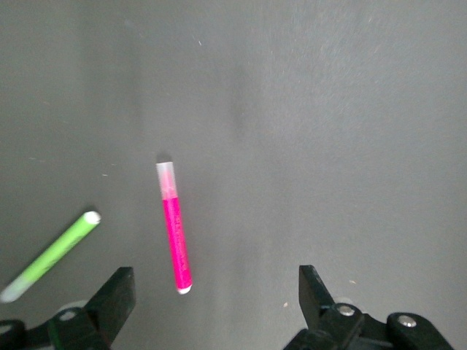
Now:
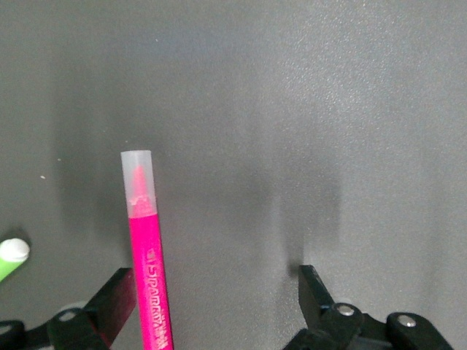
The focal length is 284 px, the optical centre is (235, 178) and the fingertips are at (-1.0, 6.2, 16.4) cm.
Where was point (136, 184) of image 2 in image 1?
[166, 179]
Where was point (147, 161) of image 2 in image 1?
[171, 168]
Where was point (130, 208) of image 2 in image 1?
[164, 194]
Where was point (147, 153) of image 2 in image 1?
[171, 163]
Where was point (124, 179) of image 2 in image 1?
[158, 176]
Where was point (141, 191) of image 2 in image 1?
[169, 183]
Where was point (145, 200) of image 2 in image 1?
[172, 188]
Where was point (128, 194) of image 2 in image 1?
[162, 186]
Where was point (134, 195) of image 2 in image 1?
[166, 186]
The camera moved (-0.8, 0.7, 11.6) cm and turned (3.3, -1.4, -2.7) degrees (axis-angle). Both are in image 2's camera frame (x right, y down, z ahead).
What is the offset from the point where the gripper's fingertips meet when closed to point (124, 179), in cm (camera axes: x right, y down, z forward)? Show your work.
In image 1: (158, 176)
Lens distortion: small
Corrected for the turn = (158, 176) rotated by (-3.3, 1.4, 2.7) degrees = (165, 189)
Disparity in x = 165 - 124 = 41 px
Pixels from centre = 165 - 235 = -70 px
Depth = (focal length * move right - pixels from centre * move ahead) / disparity = (284 * (-0.8) - (-70) * 11.6) / 41 = (-227.2 - (-812)) / 41 = 584.8 / 41 = 14.3 cm
Right of the camera = (x - centre x) * depth / focal length = (124 - 235) * 14.3 / 284 = -5.6 cm
Down from the camera = (y - centre y) * depth / focal length = (179 - 178) * 14.3 / 284 = 0.1 cm
Offset = (right, down, depth) - fingertips = (-5.6, 0.1, 14.3) - (-1.0, 6.2, 16.4) = (-4.6, -6.1, -2.1) cm
Between the fingers? no
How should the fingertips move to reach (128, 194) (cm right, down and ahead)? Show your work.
In image 1: (162, 186)
Lens distortion: small
Corrected for the turn = (162, 186) rotated by (-3.3, 1.4, 2.7) degrees = (168, 199)
Disparity in x = 168 - 128 = 40 px
Pixels from centre = 168 - 235 = -67 px
Depth = (focal length * move right - pixels from centre * move ahead) / disparity = (284 * (-0.8) - (-67) * 11.6) / 40 = (-227.2 - (-777.2)) / 40 = 550 / 40 = 13.8 cm
Right of the camera = (x - centre x) * depth / focal length = (128 - 235) * 13.8 / 284 = -5.2 cm
Down from the camera = (y - centre y) * depth / focal length = (194 - 178) * 13.8 / 284 = 0.8 cm
Offset = (right, down, depth) - fingertips = (-5.2, 0.8, 13.8) - (-1.0, 6.2, 16.4) = (-4.2, -5.4, -2.6) cm
Between the fingers? no
